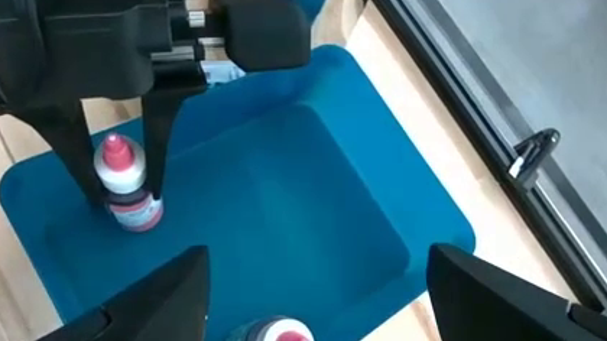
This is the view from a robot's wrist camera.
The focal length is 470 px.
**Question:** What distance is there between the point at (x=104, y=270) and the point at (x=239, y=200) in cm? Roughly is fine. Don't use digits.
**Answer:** eleven centimetres

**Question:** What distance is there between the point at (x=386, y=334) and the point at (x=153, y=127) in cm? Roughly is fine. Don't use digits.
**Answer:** twenty-three centimetres

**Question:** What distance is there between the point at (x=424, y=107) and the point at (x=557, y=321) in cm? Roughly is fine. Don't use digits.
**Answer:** forty centimetres

